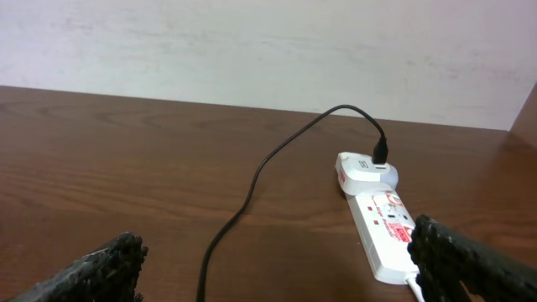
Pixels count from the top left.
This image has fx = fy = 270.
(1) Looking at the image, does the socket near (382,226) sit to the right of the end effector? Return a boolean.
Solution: True
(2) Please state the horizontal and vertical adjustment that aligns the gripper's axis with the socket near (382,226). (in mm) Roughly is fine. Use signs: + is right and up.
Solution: (127, -130)
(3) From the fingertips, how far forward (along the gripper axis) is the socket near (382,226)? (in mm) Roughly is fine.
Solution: 166
